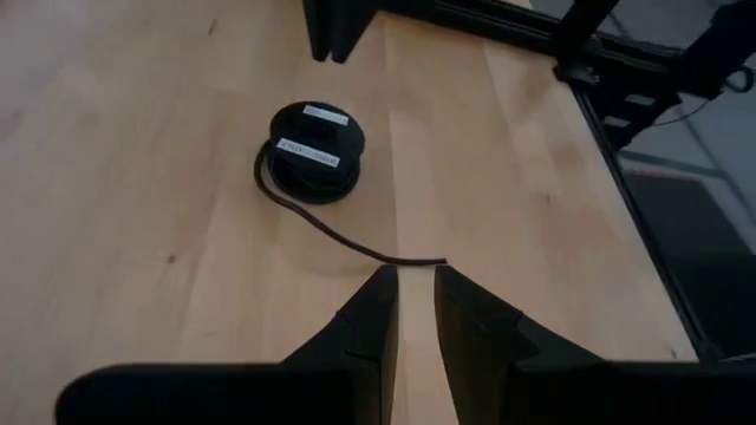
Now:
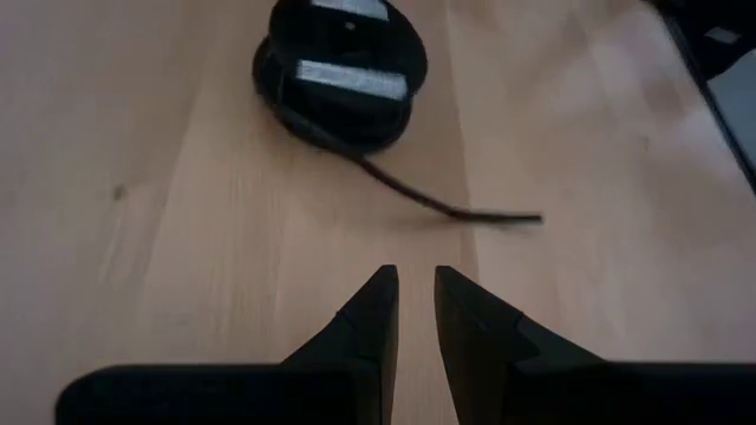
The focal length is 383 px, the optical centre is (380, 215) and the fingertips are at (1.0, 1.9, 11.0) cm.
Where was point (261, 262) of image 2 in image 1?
[258, 299]
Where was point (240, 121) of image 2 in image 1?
[245, 200]
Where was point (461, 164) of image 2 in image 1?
[393, 223]
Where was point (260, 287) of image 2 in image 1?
[258, 316]
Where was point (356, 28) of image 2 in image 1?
[327, 130]
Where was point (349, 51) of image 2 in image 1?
[315, 138]
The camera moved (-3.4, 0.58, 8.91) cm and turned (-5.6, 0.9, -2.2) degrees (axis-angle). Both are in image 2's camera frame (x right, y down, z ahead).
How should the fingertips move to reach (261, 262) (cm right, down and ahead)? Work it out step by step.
Match in image 1: (258, 299)
Lens distortion: small, but there's too little parallax to triangulate reliably
Depth ~ 14.1 cm
Right of the camera = (x - centre x) * depth / focal length = (261 - 380) * 14.1 / 383 = -4.4 cm
Down from the camera = (y - centre y) * depth / focal length = (262 - 215) * 14.1 / 383 = 1.7 cm
From the fingertips = (right, down, depth) - fingertips = (-4.4, 1.7, 14.1) - (1.0, 1.9, 11.0) = (-5.4, -0.2, 3.1) cm
Would closing now pinch that exact spot? no
